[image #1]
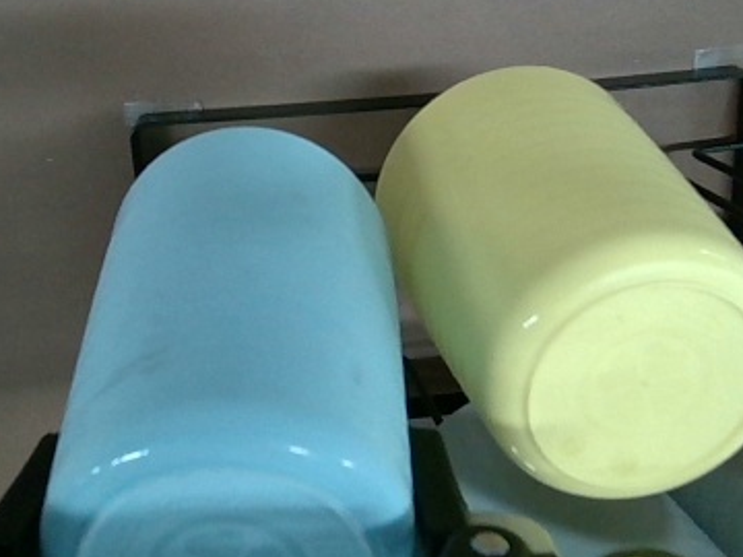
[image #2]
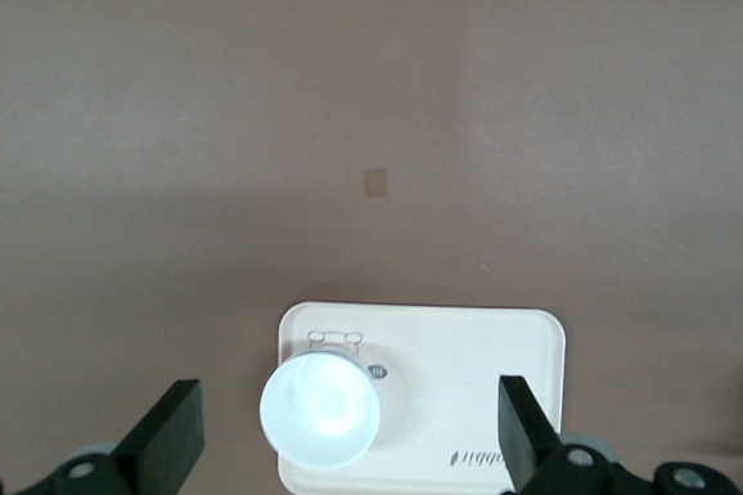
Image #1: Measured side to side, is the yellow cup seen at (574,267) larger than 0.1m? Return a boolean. false
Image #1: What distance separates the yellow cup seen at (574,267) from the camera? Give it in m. 0.135
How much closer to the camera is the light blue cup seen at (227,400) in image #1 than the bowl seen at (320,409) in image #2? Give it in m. 0.416
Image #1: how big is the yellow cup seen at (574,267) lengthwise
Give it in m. 0.100
